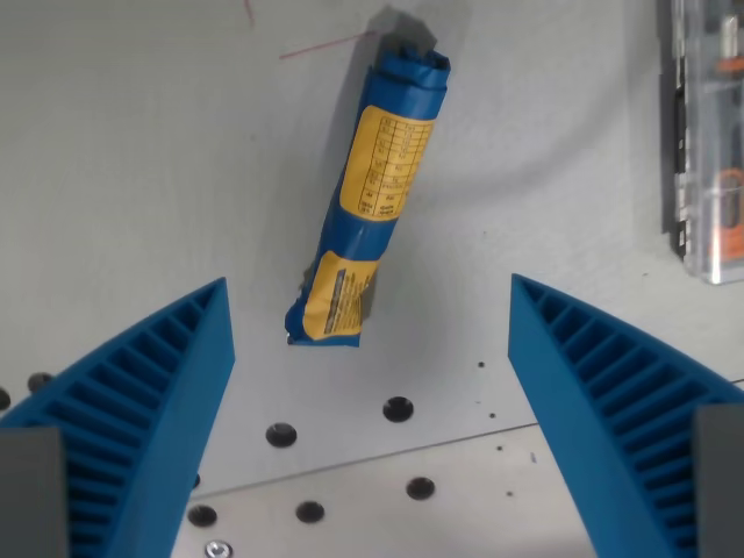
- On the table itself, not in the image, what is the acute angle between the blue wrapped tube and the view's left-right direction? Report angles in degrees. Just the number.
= 74
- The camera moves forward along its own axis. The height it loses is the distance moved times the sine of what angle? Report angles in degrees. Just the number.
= 64
